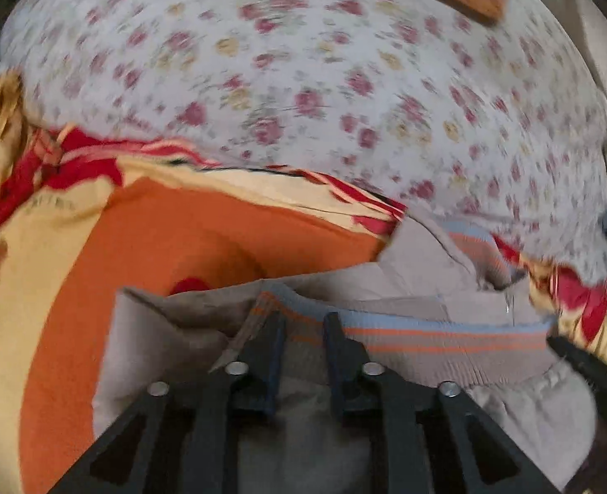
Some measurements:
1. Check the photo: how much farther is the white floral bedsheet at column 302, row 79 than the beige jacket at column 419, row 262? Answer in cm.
4.7 cm
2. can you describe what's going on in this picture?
a black two-fingered gripper is reaching over a crumpled grey garment with a blue and orange striped band. the garment lies on a colourful cloth in orange, yellow and red. behind it there's white fabric with a small floral print.
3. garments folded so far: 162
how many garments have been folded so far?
162 garments have been folded so far.
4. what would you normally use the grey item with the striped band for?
it looks like a piece of clothing, so it's for wearing.
